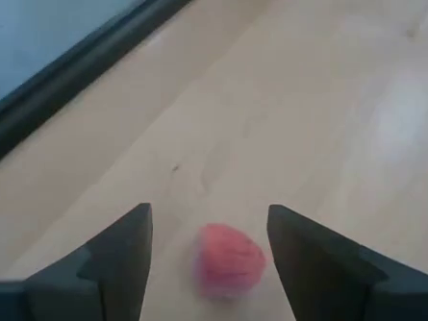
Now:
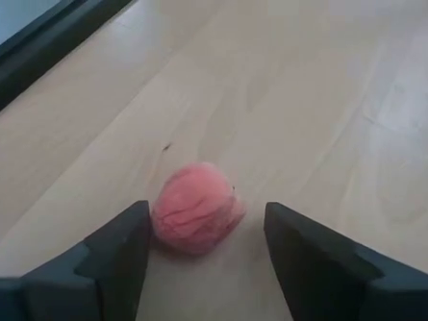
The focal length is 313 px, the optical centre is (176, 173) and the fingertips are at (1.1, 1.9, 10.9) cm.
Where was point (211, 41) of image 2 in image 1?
[222, 73]
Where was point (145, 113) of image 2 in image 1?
[161, 136]
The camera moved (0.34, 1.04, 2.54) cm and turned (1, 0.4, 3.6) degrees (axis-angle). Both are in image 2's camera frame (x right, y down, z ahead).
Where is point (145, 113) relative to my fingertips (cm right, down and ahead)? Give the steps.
Match in image 1: (161, 136)
Lens distortion: small
Without the rotation = (161, 136) rotated by (-1, -0.4, -3.6) degrees = (157, 143)
Disparity in y = 143 − 113 = 30 px
Pixels from centre = 143 − 173 = -30 px
Depth = (focal length × move down − pixels from centre × move ahead) / disparity = (313 × 1.04 − (-30) × 2.54) / 30 = (325.52 − (-76.2)) / 30 = 401.72 / 30 = 13.4 cm
Right of the camera = (x − centre x) × depth / focal length = (145 − 176) × 13.4 / 313 = -1.3 cm
Down from the camera = (y − centre y) × depth / focal length = (113 − 173) × 13.4 / 313 = -2.6 cm
Offset = (right, down, depth) − fingertips = (-1.3, -2.6, 13.4) − (1.1, 1.9, 10.9) = (-2.4, -4.5, 2.5) cm
Between the fingers? no
